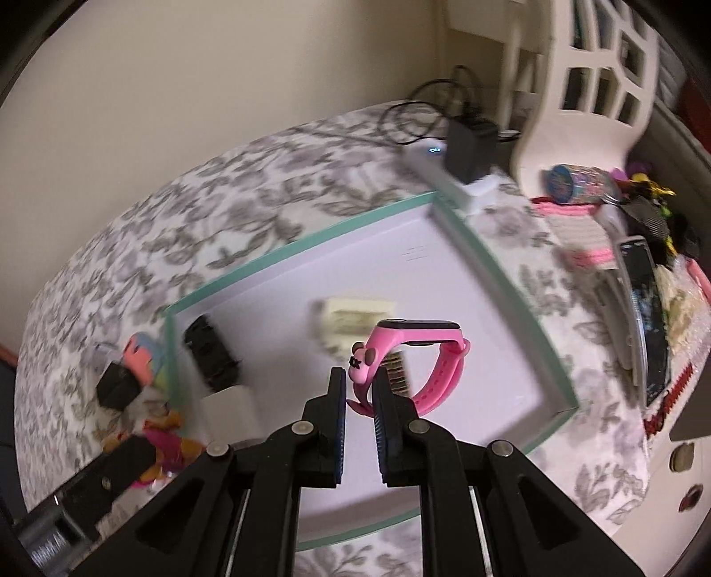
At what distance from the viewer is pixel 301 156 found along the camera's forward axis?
342 millimetres

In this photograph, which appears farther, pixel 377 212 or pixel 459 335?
pixel 377 212

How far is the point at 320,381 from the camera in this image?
0.656 feet

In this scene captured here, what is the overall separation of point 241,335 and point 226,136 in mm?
383

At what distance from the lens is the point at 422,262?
23.5 cm

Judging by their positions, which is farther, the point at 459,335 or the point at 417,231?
the point at 417,231

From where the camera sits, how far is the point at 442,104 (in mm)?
401

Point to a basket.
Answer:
(591,76)

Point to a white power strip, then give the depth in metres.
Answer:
(449,175), 0.249 metres

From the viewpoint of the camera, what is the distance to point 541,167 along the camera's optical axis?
266mm

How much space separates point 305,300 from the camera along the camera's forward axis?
0.765ft

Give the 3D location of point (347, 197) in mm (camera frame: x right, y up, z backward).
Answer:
(-7, 120, -286)

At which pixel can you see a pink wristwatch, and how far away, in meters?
(418, 331), 0.126 meters

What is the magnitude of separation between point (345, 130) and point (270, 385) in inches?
14.80

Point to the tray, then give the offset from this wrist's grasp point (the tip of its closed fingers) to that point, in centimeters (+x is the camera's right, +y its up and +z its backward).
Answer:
[502,271], offset (11.6, 6.3, -6.2)

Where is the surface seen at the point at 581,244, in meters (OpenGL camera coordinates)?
(0.270, 0.072, -0.235)

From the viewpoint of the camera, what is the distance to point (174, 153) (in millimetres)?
363

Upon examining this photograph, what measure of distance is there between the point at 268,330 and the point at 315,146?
0.938 feet

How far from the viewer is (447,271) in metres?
0.228

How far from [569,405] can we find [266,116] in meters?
0.563
